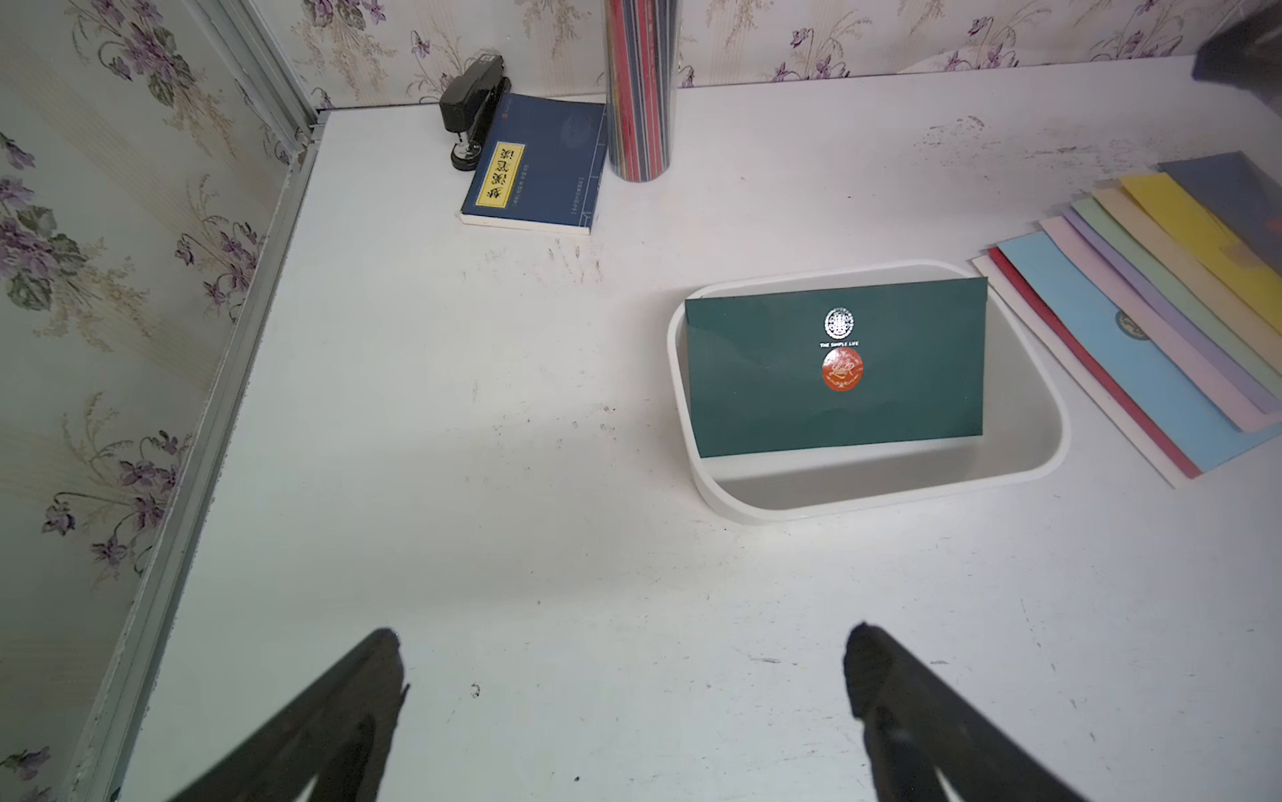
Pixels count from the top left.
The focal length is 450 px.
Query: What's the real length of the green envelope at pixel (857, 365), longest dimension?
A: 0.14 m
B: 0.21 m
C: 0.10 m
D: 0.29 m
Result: B
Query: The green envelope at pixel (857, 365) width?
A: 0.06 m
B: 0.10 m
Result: B
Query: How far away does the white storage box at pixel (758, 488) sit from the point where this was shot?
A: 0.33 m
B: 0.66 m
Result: A
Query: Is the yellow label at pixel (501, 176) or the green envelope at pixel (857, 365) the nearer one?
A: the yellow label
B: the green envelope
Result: B
